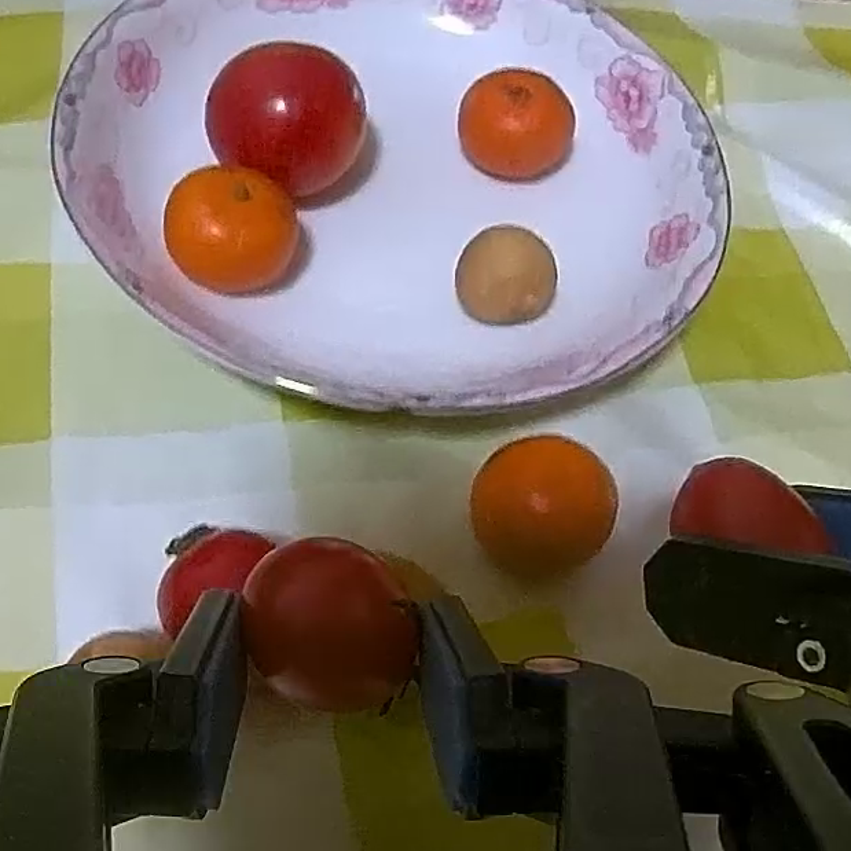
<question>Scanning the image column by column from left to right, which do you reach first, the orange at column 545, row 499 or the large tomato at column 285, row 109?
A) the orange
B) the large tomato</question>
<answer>B)</answer>
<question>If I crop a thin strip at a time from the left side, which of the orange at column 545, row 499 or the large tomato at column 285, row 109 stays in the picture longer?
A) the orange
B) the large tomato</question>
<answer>A)</answer>
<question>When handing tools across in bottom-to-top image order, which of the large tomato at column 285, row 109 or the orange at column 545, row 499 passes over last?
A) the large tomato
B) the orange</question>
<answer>A)</answer>
